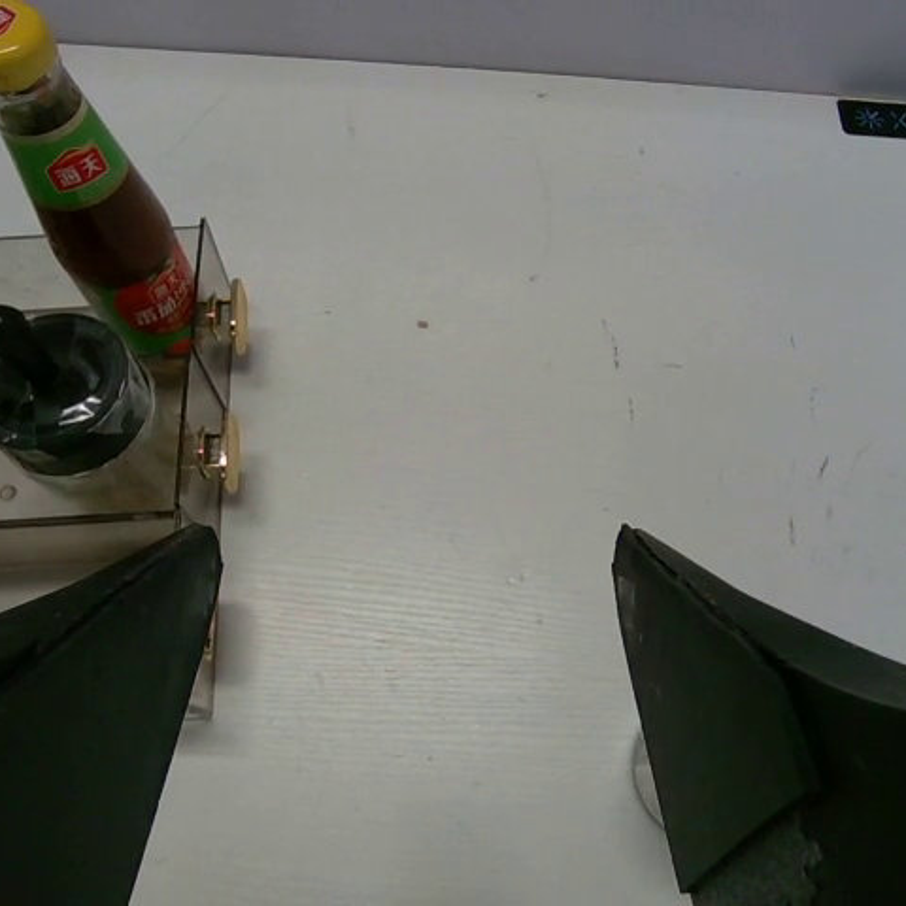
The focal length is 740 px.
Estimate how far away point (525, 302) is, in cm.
43.4
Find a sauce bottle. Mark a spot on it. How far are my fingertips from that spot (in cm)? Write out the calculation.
Where the fingertips would meet: at (414, 546), depth ≈ 14.9 cm
Sauce bottle: at (108, 227), depth ≈ 30.7 cm
Ahead = object depth - fingertip depth = 30.7 - 14.9 = 15.8 cm
Right of the fingertips ≈ -13.5 cm
Down from the fingertips ≈ -11.6 cm
Distance = √(ahead² + right² + down²) = √(15.8² + (-13.5)² + (-11.6)²) = 23.8 cm
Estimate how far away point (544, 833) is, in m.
0.320
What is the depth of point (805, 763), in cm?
7.1
